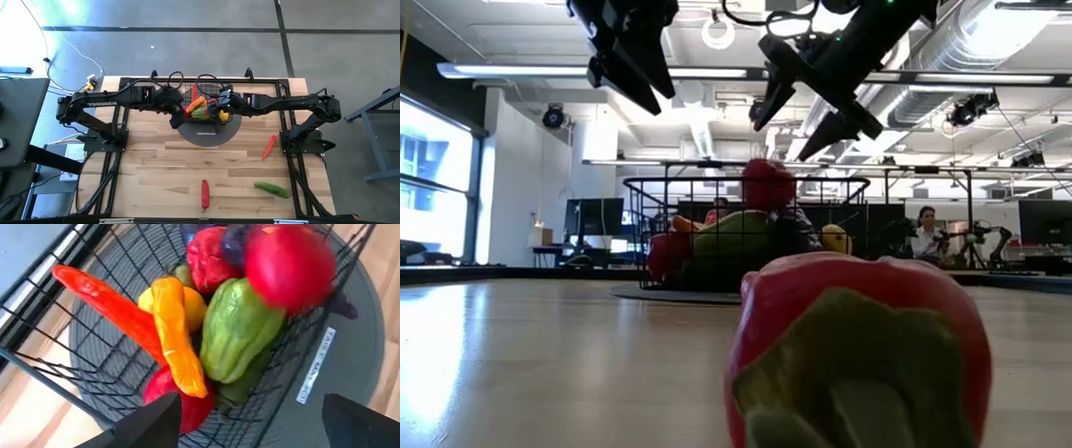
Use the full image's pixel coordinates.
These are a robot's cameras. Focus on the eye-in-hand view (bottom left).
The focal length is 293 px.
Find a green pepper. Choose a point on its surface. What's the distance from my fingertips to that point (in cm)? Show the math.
Where the fingertips would meet: pixel (258, 407), depth ≈ 11.0 cm
Green pepper: pixel (239, 326), depth ≈ 25.1 cm
Ahead = object depth − fingertip depth = 25.1 − 11.0 = 14.1 cm
Right of the fingertips ≈ -0.4 cm
Down from the fingertips ≈ -4.4 cm
Total distance = √(ahead² + right² + down²) = √(14.1² + (-0.4)² + (-4.4)²) = 14.8 cm
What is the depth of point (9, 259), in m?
1.45
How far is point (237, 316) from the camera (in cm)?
25.0
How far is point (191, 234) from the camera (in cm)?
33.3
